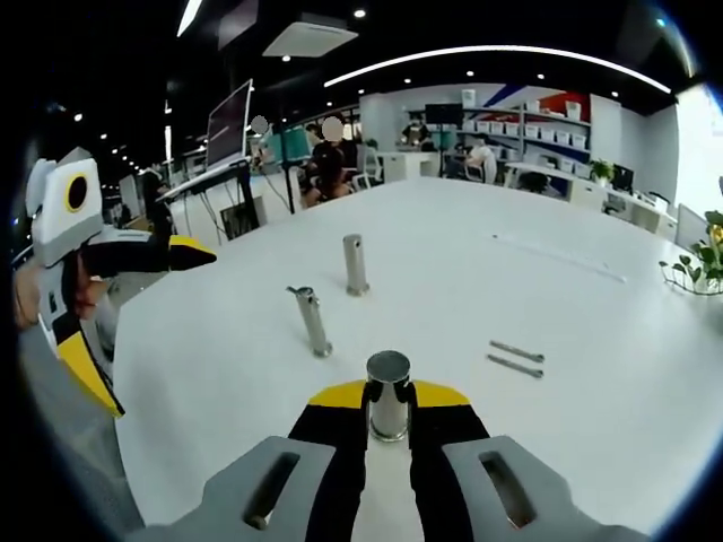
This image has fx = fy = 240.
> distance from camera to the point at 490,101? [m] Just the number.
3.662
> Looking at this photo, is the point at 392,133 farther from the camera than the point at 220,328? Return a boolean.
True
> Hey, which is nearer the camera, the point at 504,401 or the point at 240,229?
point at 504,401
> How much deeper does the point at 473,312 sit in the image than the point at 235,396? [m] Just the number.
0.073
> How far is the point at 504,401 away from the point at 240,229? [m] Just the number.
2.468
> Estimate how far the point at 392,133 lies from the point at 235,396 in the physical scene. [m] Just the number.
6.129
> Please estimate how far the point at 473,312 lies from the point at 490,101. [m] Just the number.
5.599
